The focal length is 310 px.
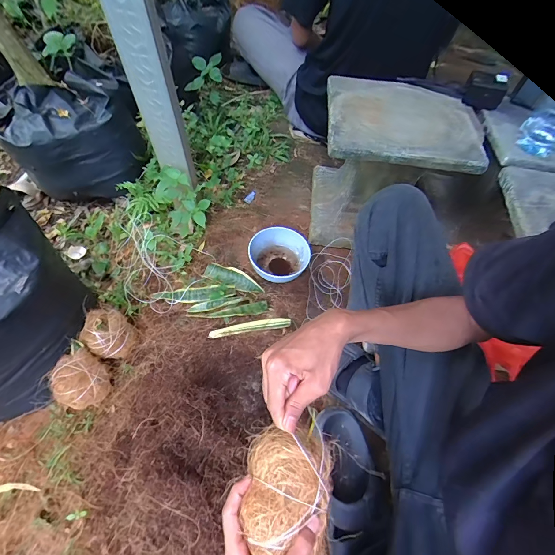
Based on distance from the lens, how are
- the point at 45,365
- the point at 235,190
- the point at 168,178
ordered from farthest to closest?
the point at 235,190, the point at 168,178, the point at 45,365

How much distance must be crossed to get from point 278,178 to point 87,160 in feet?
1.796

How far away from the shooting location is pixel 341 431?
602 millimetres

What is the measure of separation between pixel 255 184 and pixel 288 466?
87.7 centimetres

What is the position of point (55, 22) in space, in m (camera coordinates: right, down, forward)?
(-0.785, -0.902, 1.112)

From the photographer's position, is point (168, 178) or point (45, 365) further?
point (168, 178)

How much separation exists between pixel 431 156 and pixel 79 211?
92.8 centimetres

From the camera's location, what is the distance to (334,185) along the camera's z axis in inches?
37.98

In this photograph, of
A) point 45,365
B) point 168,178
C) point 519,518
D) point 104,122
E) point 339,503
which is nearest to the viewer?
point 519,518

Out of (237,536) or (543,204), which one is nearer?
(237,536)

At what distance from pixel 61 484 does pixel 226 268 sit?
0.522m

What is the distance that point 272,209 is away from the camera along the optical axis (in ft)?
3.086

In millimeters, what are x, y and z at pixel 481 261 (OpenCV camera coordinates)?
(227, -17, 350)

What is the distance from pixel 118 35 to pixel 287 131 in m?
0.715

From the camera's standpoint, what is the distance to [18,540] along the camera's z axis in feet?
1.625

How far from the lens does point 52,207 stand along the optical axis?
91.8 cm

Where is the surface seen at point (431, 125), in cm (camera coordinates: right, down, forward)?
(35.4, -34.8, 72.2)

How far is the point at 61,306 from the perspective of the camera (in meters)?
0.575

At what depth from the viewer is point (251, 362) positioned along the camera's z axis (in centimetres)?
67.7

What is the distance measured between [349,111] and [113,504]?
0.894 metres

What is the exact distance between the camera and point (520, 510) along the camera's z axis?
0.275 metres

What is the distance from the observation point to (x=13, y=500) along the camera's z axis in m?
0.526

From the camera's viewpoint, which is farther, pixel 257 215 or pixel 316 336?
pixel 257 215
